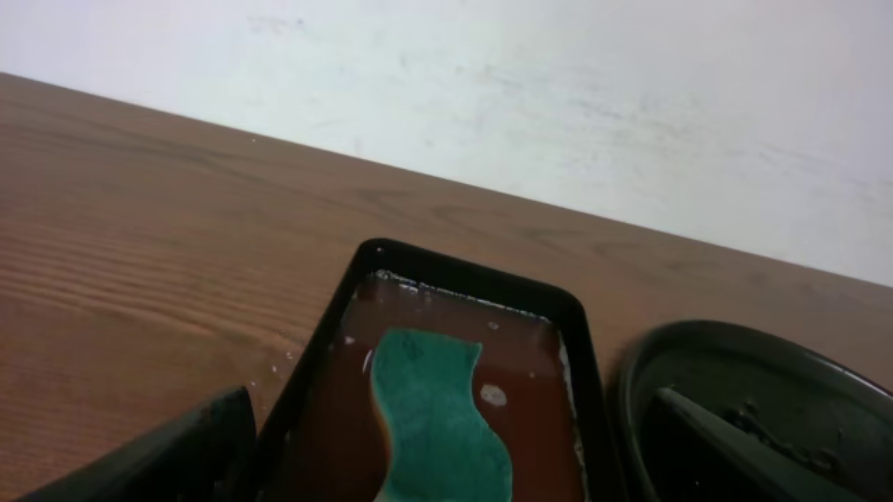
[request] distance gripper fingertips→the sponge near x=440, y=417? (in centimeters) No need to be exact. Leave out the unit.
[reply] 17
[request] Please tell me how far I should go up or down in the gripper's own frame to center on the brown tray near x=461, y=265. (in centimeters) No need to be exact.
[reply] 10 down
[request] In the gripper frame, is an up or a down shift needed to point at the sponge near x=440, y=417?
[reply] down
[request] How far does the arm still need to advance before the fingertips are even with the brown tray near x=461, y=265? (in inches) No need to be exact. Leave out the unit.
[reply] 10
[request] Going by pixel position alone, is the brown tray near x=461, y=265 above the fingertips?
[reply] yes
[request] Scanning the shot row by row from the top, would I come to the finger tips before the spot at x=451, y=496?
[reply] yes
